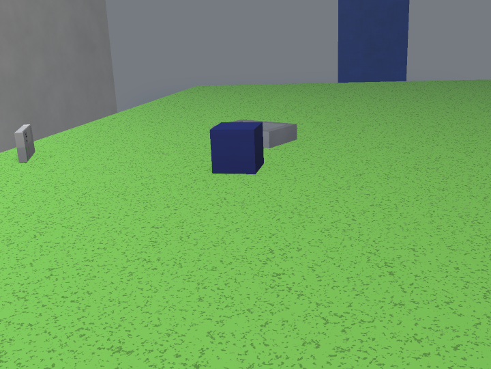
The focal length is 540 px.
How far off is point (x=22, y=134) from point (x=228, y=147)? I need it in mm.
224 millimetres.
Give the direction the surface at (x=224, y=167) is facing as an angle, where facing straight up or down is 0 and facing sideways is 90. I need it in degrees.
90 deg.
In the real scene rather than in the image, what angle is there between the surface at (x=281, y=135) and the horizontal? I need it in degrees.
90 deg.
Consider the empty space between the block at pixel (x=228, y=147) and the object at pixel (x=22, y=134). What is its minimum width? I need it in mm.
205 millimetres.
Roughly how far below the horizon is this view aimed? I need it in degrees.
16 deg.
